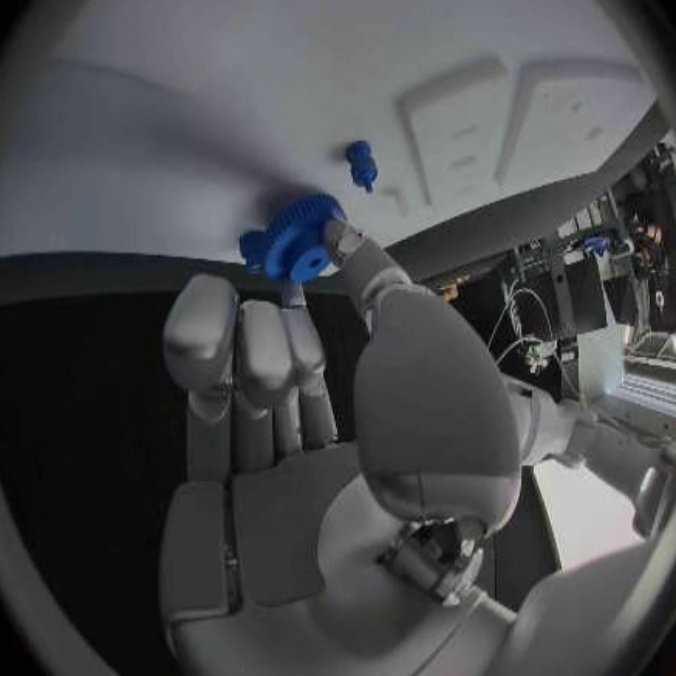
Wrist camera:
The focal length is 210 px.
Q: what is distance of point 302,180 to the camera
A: It's about 104 mm away.
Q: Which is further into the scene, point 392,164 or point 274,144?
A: Point 392,164 sits farther back.
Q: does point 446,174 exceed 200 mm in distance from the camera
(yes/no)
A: no
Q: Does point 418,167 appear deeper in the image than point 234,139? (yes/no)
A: yes
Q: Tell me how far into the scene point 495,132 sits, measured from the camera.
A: Maybe 77 mm.
